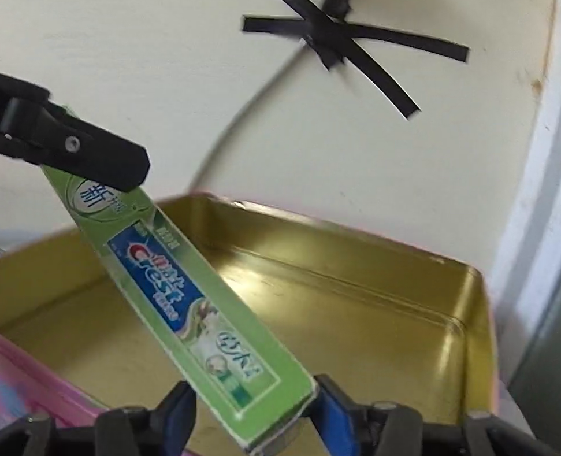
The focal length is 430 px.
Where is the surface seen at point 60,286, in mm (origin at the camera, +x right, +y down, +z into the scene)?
(-163, 39, 289)

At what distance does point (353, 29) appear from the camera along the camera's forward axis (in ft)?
1.295

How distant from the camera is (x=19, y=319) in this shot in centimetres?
25.3

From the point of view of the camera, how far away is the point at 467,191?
45.3 centimetres

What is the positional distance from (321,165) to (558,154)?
256mm

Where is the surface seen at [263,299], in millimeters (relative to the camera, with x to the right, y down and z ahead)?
(-15, 63, 378)

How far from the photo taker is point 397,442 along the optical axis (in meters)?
0.075

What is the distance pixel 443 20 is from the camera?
392mm

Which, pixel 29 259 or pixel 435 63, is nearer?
pixel 29 259

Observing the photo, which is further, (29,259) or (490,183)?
(490,183)

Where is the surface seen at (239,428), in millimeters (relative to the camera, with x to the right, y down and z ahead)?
(-11, 56, 113)

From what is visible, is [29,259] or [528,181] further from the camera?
[528,181]

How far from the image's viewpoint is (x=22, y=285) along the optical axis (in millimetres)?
254

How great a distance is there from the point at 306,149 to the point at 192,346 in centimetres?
34.1

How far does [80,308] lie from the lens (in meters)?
0.295

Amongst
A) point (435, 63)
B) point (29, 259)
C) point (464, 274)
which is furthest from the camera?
point (435, 63)

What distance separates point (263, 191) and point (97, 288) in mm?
202

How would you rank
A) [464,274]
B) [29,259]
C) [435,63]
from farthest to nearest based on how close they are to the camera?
[435,63] → [464,274] → [29,259]

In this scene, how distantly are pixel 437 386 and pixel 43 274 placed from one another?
0.979 feet

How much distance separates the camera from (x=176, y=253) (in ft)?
0.451

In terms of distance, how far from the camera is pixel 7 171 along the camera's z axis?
1.443 ft

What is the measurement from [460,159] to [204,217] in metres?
0.283

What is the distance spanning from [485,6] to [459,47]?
6.2cm
